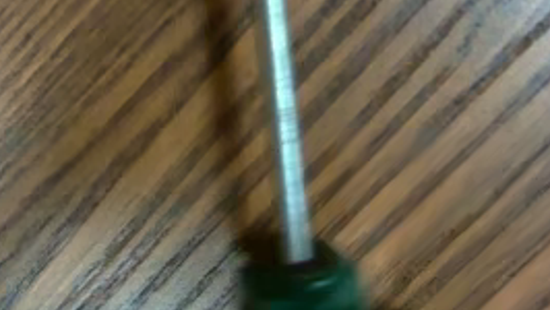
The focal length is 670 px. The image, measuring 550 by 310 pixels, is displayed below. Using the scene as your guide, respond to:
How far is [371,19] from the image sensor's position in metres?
0.085

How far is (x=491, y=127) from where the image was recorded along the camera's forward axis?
0.092 meters

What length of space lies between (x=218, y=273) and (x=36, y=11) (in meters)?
0.043

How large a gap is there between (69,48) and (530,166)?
6.2cm

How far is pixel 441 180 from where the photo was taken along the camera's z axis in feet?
0.309

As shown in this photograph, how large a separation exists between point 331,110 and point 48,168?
38 millimetres

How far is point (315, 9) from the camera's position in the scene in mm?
83

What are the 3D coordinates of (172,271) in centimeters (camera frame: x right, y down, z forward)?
(-1.4, 1.6, 9.4)

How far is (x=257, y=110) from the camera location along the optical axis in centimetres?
8.7

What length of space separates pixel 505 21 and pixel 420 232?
3.0cm

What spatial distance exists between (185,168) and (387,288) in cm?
3.4

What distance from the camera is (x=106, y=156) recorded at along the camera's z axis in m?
0.086

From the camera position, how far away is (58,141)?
0.084 meters

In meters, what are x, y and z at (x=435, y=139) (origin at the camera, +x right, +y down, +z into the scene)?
(0.020, -0.002, 0.092)

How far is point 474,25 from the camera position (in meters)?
0.087

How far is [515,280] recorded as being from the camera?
0.334 ft

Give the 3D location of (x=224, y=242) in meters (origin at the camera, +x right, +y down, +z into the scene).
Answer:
(-0.007, 0.012, 0.093)
